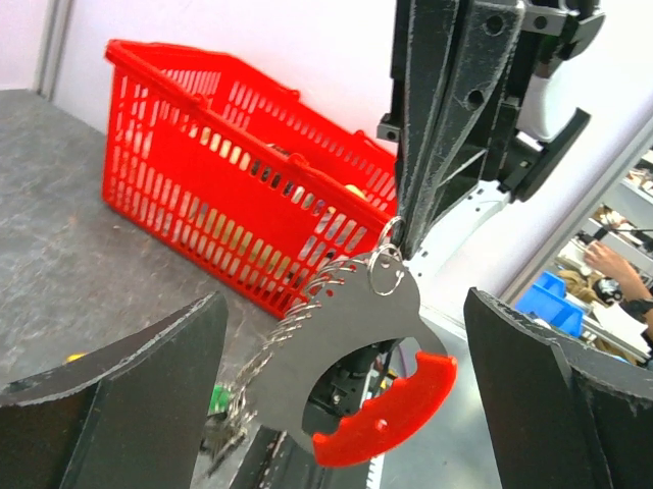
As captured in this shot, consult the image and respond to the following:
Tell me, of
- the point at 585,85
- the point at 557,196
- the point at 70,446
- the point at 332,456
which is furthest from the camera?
the point at 557,196

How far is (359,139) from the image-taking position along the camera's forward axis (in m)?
0.806

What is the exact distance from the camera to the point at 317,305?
0.688 ft

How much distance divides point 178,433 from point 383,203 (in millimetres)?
745

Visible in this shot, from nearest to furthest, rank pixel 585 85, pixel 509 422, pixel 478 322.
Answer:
pixel 509 422 → pixel 478 322 → pixel 585 85

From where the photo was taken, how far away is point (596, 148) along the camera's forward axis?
2.415 feet

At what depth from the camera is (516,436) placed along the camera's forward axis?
0.101m

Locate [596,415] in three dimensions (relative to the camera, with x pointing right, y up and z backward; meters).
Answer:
(0.043, -0.028, -0.068)

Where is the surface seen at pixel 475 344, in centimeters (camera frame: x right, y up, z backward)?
(4.6, -3.1, -13.3)

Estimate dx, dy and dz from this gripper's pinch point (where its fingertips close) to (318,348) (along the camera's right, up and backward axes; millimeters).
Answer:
(-10, -31, -64)

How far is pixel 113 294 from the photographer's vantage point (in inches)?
22.07

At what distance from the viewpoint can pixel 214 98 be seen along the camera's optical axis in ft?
2.771

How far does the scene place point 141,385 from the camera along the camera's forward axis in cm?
8.9

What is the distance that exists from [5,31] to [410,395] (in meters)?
0.958

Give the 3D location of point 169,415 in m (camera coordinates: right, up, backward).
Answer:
(-0.036, -0.039, -0.102)

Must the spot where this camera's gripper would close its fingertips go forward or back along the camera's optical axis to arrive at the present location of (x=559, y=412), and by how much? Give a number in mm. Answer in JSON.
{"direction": "back", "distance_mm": 69}

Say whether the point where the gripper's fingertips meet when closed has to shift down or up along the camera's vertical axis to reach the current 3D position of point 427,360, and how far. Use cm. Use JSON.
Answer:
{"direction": "down", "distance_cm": 3.3}

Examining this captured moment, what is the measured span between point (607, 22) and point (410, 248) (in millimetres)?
702

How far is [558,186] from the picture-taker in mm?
773

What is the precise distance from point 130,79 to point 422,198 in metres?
0.515

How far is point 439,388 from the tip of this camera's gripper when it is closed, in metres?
0.078

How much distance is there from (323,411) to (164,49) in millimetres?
624

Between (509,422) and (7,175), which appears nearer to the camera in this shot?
(509,422)

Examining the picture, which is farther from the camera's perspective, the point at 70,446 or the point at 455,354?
the point at 455,354

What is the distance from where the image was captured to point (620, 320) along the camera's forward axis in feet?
4.247

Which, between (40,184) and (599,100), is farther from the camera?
(599,100)

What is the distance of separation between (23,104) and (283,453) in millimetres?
785
